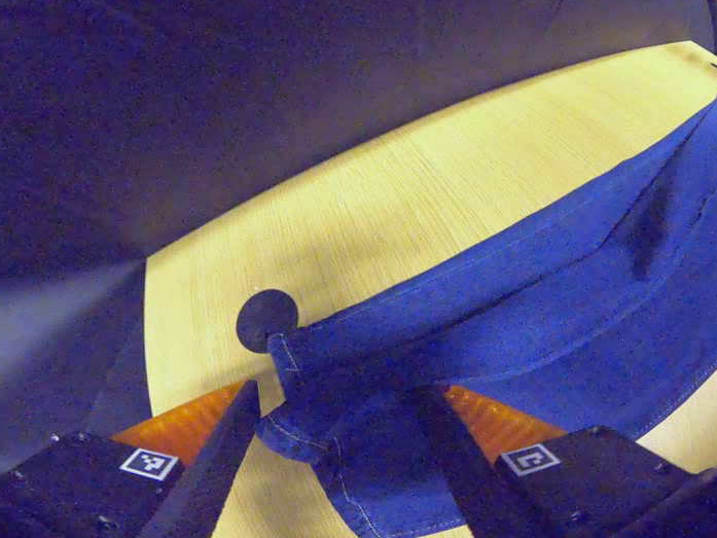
What's the 3D distance the round black grommet near (x=267, y=319) to the wooden table near (x=400, y=192)?
Answer:
15.9 cm
The spot at (x=74, y=212) to the spot at (x=582, y=242), how far?
Answer:
37.2 cm
How far away from the viewer does the wooden table near (x=400, y=192) sit?
Answer:
26.6 cm
